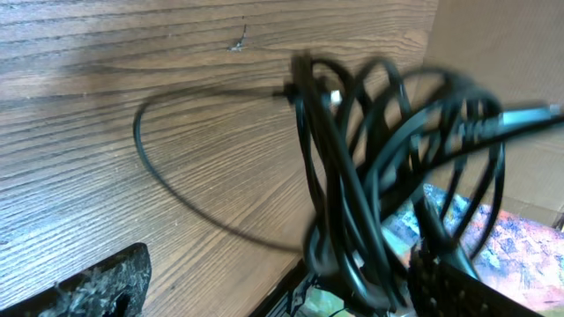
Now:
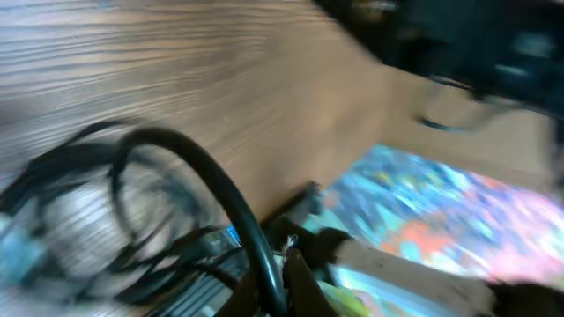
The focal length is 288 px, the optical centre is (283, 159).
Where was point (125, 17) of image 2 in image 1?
[249, 57]
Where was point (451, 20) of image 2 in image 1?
moved
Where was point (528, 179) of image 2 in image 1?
[537, 212]
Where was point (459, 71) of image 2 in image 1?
moved
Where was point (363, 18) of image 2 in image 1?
moved
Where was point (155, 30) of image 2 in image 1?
[268, 70]
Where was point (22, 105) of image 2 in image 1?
[153, 154]
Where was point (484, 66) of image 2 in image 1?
moved
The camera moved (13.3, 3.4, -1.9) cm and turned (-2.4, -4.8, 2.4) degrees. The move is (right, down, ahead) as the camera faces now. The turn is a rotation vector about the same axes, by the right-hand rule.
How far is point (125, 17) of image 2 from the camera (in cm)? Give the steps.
Same point in image 1: (249, 57)
Lens distortion: small
Corrected for the turn = (249, 57) rotated by (2.4, 4.8, -2.4) degrees = (268, 45)
Parallax in x = 268 − 125 = 143 px
Pixels from centre = 268 − 283 = -15 px
Depth = (focal length × move right − pixels from centre × move ahead) / parallax = (288 × 13.3 − (-15) × (-1.9)) / 143 = (3830.4 − 28.5) / 143 = 3801.9 / 143 = 26.6 cm
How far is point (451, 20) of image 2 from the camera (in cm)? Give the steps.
Same point in image 1: it moved, so can't triangulate
Depth ≈ 14.3 cm
